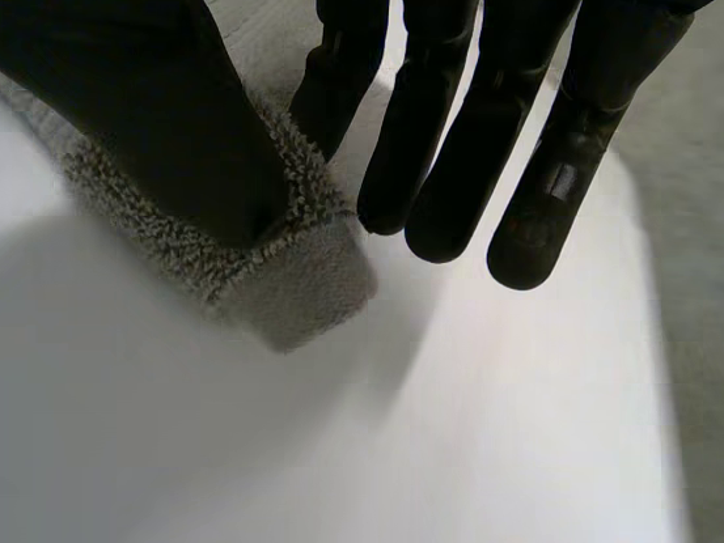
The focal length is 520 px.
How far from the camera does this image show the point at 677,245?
2.088ft

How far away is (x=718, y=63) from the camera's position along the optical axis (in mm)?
530

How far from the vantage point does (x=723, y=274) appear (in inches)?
24.94

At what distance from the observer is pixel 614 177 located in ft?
1.644

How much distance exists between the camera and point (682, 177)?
59.6cm

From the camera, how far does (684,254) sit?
0.640m

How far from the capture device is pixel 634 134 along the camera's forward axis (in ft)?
1.945

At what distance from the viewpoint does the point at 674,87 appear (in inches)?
21.81
